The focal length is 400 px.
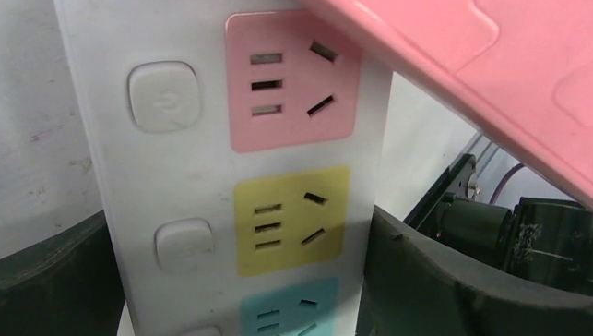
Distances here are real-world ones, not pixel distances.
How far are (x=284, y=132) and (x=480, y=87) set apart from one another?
0.152 feet

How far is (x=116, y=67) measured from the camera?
0.257 ft

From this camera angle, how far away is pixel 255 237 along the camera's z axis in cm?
10.9

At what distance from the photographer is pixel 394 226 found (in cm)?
11.7

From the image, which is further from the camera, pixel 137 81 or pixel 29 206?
pixel 29 206

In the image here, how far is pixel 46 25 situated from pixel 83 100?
67 millimetres

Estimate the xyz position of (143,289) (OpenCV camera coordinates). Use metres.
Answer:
(-0.041, 0.032, 0.104)

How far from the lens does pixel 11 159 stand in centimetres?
12.1

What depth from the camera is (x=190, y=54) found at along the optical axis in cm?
8.2

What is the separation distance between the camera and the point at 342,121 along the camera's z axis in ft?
0.337

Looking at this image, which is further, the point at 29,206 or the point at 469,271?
the point at 29,206

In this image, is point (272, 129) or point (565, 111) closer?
point (565, 111)

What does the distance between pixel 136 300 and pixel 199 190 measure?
37 millimetres

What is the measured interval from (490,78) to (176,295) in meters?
0.091

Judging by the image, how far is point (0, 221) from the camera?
0.121 m

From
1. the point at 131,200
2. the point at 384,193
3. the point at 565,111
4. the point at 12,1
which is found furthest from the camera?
the point at 384,193

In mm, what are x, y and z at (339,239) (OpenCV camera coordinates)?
(13, 21, 120)

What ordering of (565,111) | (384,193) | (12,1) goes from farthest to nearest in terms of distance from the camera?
(384,193) → (12,1) → (565,111)

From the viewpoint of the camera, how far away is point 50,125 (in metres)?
0.128

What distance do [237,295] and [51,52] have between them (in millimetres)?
100

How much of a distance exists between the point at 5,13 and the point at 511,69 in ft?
0.445

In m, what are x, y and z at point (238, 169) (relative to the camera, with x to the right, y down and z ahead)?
(-0.015, 0.000, 0.098)

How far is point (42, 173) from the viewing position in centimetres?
12.8
